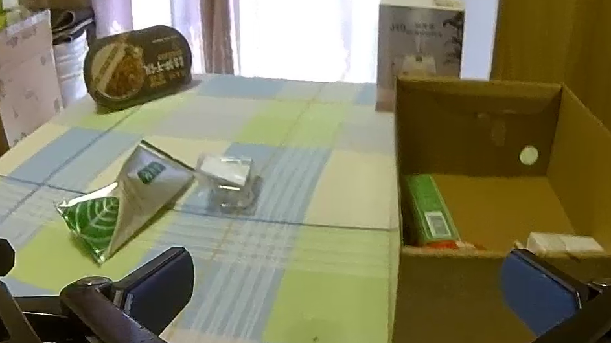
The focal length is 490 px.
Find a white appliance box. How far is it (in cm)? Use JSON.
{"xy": [421, 42], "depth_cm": 72.8}
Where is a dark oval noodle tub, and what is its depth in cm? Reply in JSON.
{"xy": [139, 68], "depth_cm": 78.9}
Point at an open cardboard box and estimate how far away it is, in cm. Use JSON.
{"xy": [544, 200], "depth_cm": 55.1}
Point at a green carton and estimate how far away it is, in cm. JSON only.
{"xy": [431, 210], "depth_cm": 43.4}
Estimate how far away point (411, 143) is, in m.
0.60
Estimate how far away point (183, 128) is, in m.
0.72
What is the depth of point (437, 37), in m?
0.72
